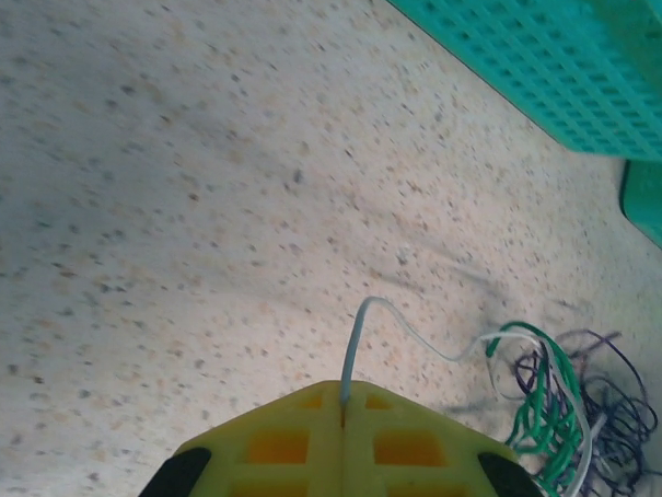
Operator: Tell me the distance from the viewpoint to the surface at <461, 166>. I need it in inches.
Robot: About 8.5 in.
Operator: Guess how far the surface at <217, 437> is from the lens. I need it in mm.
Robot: 67 mm from the camera.
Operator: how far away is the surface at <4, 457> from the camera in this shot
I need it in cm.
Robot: Estimated at 11.9 cm.
